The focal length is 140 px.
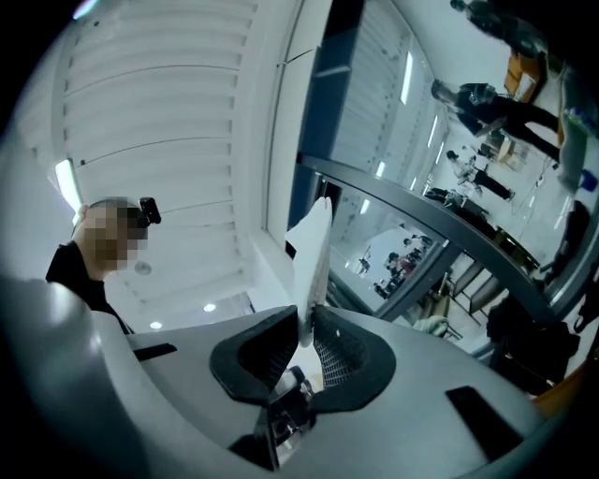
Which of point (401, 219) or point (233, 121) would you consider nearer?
point (401, 219)

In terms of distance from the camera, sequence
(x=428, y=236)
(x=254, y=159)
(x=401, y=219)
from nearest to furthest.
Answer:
(x=428, y=236)
(x=401, y=219)
(x=254, y=159)

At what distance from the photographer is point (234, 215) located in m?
1.76

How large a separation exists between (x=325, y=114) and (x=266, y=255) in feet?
4.35

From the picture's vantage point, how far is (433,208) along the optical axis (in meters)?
0.42

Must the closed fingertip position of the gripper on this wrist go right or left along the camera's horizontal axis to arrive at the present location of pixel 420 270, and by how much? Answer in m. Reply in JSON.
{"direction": "right", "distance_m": 0.532}

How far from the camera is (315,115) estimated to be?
0.81m

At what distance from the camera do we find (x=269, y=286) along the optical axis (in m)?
1.46

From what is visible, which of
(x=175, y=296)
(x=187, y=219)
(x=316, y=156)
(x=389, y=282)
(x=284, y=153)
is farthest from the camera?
(x=175, y=296)

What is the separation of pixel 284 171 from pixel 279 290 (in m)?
1.03

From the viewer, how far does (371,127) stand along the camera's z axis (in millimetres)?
2093

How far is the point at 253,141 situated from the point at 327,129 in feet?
2.17

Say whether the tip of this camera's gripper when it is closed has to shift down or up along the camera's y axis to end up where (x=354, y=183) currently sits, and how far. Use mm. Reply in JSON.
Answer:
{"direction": "up", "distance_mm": 348}

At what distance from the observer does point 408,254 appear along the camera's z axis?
1.999ft

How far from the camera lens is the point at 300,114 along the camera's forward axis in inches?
30.57

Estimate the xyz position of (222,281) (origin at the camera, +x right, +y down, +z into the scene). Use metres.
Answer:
(-1.383, 0.677, 2.199)

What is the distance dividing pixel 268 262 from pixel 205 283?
1.55 meters

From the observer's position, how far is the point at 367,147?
2.34 metres

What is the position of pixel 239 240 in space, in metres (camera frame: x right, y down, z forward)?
(-0.926, -0.008, 1.952)

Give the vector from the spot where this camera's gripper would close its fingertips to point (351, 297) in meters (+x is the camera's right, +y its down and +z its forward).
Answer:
(0.395, 0.405, 0.974)

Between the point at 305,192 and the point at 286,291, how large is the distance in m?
0.82

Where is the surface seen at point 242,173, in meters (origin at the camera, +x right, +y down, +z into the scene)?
(-0.602, -0.677, 1.280)

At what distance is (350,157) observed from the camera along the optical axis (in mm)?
2284

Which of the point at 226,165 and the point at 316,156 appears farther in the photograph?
the point at 226,165

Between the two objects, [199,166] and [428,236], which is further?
[199,166]

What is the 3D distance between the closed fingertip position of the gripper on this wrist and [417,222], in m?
0.62

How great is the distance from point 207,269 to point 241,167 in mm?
1620
